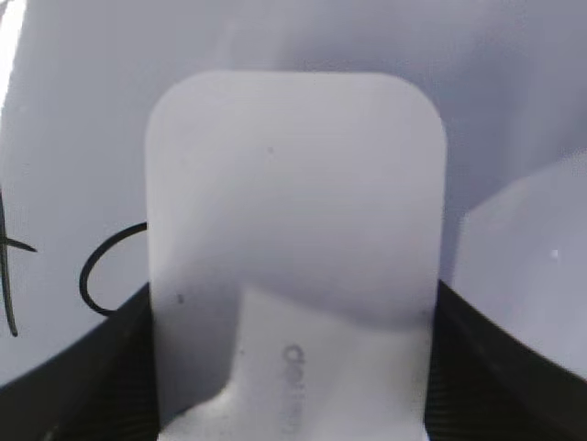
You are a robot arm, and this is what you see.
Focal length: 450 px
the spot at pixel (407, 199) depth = 9.8 cm.
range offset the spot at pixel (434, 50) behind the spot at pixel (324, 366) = 3.3 cm.
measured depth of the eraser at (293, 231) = 9.9 cm.
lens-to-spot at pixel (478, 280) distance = 15.9 cm.
